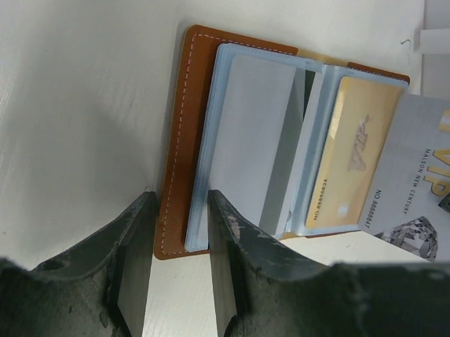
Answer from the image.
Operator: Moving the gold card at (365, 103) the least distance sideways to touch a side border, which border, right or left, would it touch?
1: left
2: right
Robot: 2
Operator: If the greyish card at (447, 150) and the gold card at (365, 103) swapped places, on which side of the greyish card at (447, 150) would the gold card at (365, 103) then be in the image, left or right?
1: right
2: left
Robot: 1
